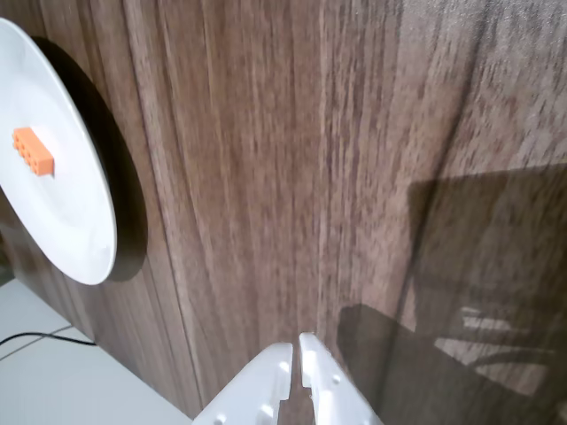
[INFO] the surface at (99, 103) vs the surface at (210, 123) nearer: surface at (210, 123)
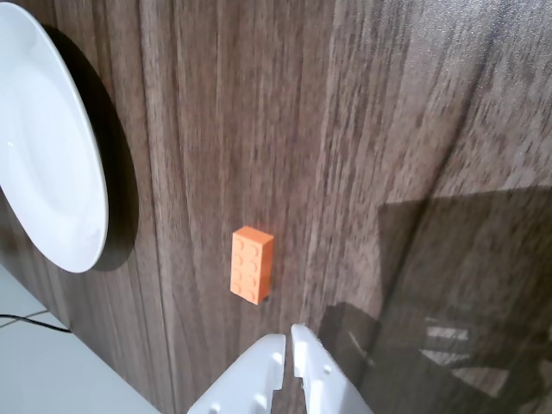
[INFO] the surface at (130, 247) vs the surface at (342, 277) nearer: surface at (342, 277)
